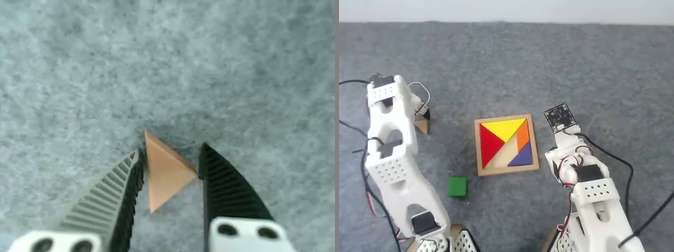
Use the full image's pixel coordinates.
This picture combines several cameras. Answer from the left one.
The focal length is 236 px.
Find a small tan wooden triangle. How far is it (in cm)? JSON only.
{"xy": [165, 174], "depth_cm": 11.8}
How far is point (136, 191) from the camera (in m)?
0.109
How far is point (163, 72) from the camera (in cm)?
10.9
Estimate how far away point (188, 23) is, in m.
0.098
